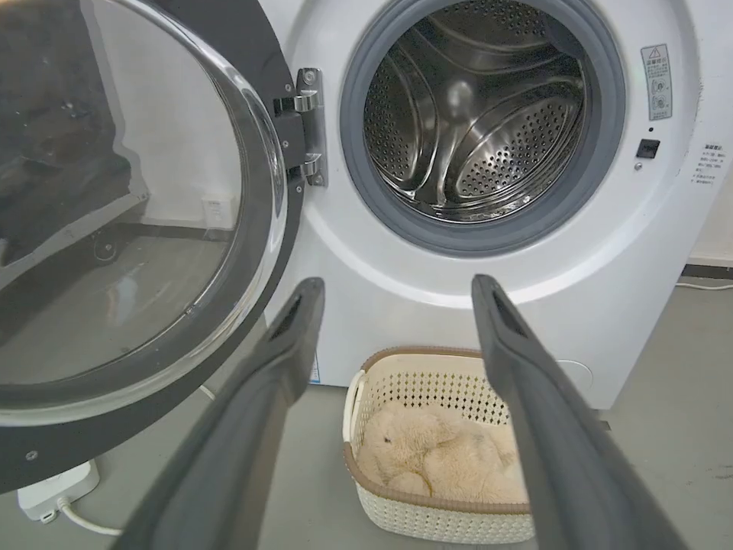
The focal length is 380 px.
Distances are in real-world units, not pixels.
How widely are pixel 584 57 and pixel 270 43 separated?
1.093 ft

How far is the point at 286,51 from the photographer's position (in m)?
0.422

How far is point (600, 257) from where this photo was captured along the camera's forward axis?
1.573 ft

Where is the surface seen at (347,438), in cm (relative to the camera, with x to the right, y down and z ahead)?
(-2.2, 20.0, 46.4)

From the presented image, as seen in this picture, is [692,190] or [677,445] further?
[677,445]

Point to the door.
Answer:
(76, 228)

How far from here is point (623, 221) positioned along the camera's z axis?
1.495ft

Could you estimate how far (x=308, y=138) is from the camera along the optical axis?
1.546ft

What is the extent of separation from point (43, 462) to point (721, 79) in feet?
2.399

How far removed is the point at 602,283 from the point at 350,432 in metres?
0.395

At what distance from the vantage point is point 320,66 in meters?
0.434

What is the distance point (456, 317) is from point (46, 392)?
46.1 cm

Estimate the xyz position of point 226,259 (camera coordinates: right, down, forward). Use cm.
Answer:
(-14.5, -1.6, 40.6)

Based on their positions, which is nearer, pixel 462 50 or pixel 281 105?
pixel 281 105

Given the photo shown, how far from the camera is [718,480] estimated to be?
0.532m

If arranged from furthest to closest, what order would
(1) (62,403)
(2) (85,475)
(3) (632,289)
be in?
1. (2) (85,475)
2. (3) (632,289)
3. (1) (62,403)

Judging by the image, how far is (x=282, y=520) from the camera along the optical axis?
21.34 inches

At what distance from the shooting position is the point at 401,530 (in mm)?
484
